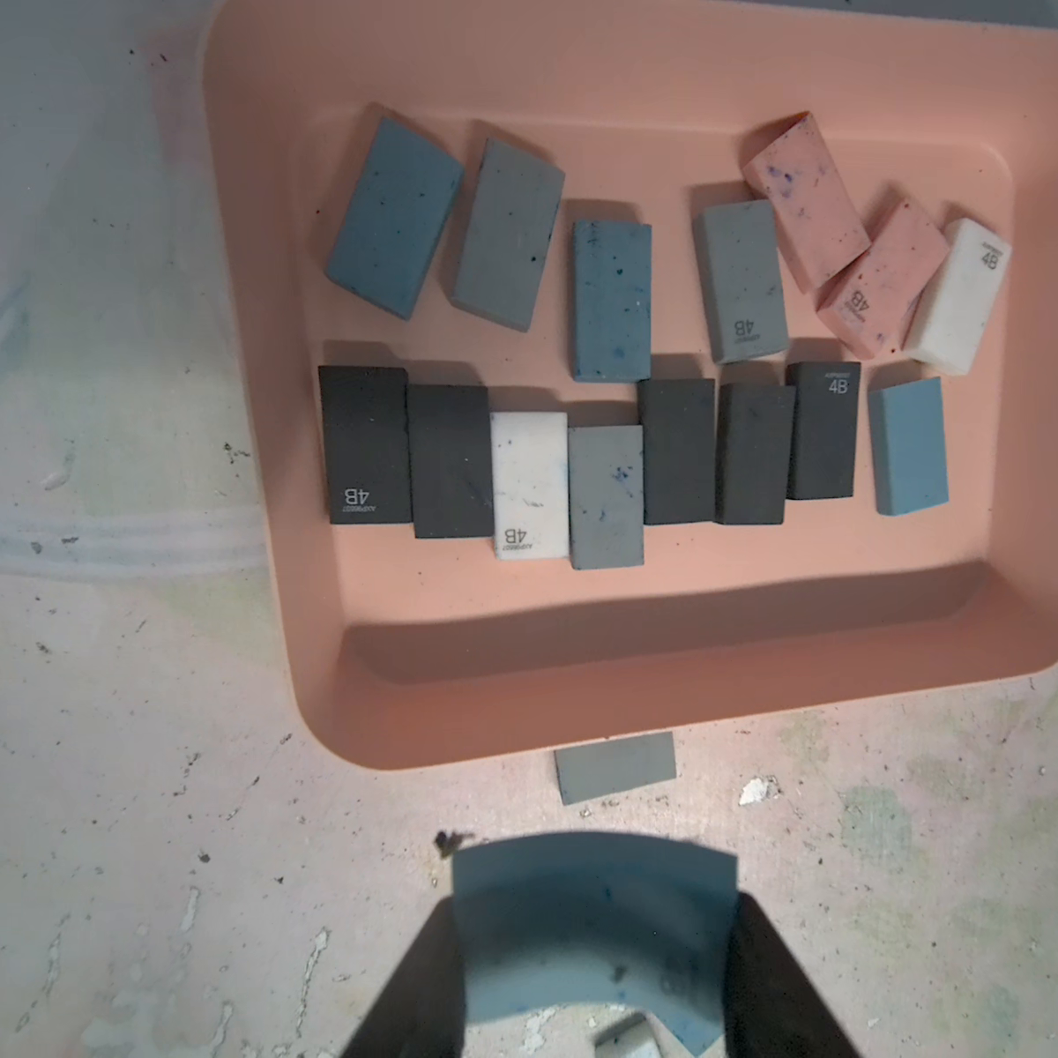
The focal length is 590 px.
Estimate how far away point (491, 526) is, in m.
0.190
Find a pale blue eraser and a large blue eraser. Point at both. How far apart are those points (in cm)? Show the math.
Pale blue eraser: pixel (610, 244), depth ≈ 18.3 cm
Large blue eraser: pixel (411, 178), depth ≈ 16.9 cm
Offset in the image plane ≈ 5.8 cm
Depth offset = 18.3 - 16.9 = 1.4 cm
Straight-line distance = √(offset in the image plane² + depth offset²) = √(5.8² + 1.4²) = 6.0 cm
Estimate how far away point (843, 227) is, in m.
0.197
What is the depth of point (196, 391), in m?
0.178
